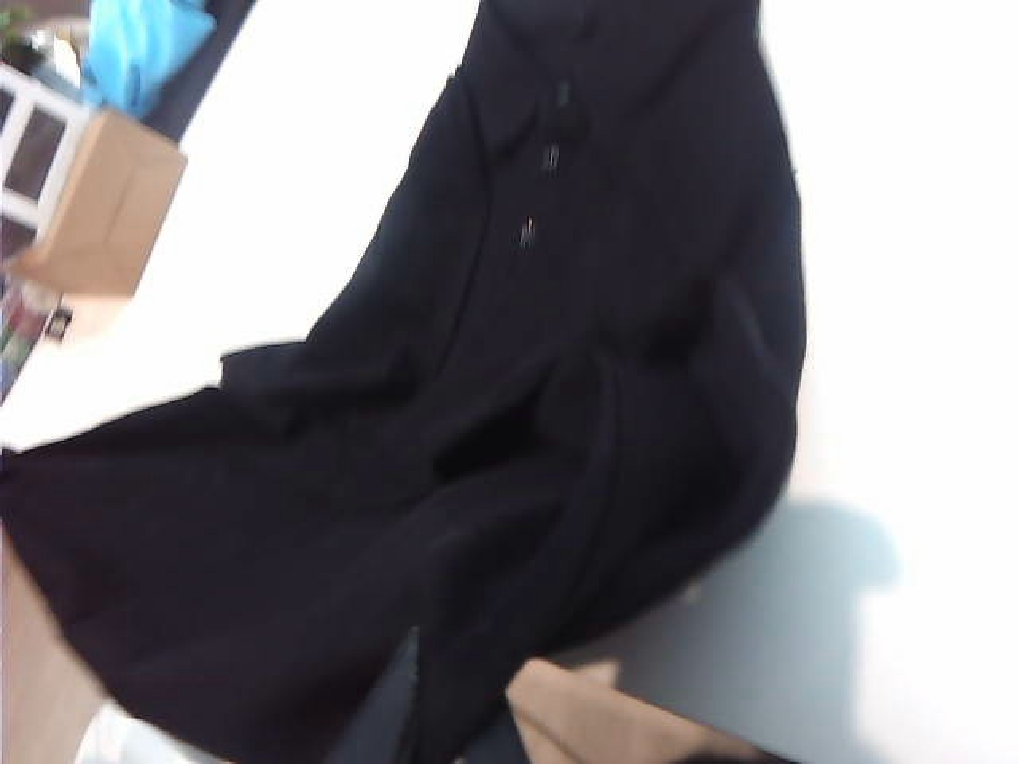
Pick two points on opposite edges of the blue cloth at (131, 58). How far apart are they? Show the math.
Real span ≈ 12.7 cm
Opposite edges: (86, 58), (190, 58)
Span in pixels = 190 - 86 = 104 px
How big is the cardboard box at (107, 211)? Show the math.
Real span ≈ 20.1 cm
Opposite edges: (63, 291), (152, 131)
Span in pixels = sqrt((152 - 63)^2 + (291 - 131)^2) = 183 px
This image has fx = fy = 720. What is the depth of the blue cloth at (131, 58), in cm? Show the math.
Distance = focal length * real span / span in pixels = 720 * 12.7 / 104 = 87.9 cm
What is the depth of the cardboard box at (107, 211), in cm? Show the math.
Distance = focal length * real span / span in pixels = 720 * 20.1 / 183 = 79.1 cm
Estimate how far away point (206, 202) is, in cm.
74.0
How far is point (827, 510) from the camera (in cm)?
26.2
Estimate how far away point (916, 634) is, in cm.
23.3
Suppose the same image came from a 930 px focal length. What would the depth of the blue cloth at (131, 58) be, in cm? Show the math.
Distance = focal length * real span / span in pixels = 930 * 12.7 / 104 = 113.6 cm
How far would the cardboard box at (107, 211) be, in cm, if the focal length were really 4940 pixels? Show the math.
Distance = focal length * real span / span in pixels = 4940 * 20.1 / 183 = 542.6 cm
